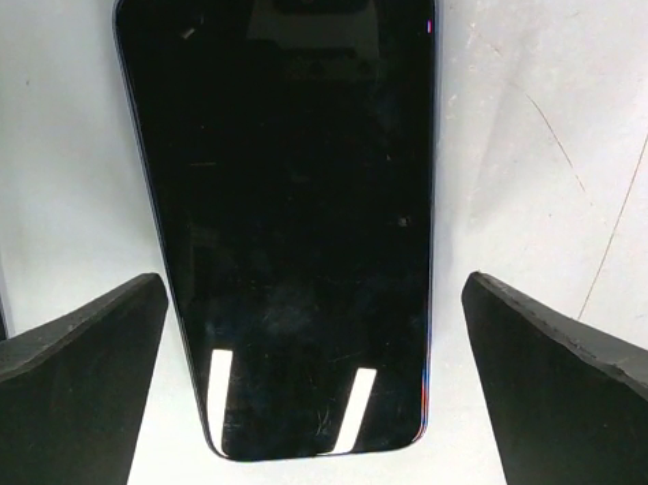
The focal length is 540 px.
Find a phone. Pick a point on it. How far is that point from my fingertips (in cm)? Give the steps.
Where the fingertips would meet: at (307, 278), depth ≈ 14.9 cm
Phone: at (279, 73), depth ≈ 12.5 cm
Forward = object depth - fingertip depth = 12.5 - 14.9 = -2.4 cm
Right of the fingertips ≈ -0.6 cm
Down from the fingertips ≈ -5.1 cm
Distance = √(forward² + right² + down²) = √((-2.4)² + (-0.6)² + (-5.1)²) = 5.7 cm
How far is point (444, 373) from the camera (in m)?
0.183
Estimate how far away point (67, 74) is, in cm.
14.0
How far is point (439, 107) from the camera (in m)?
0.145
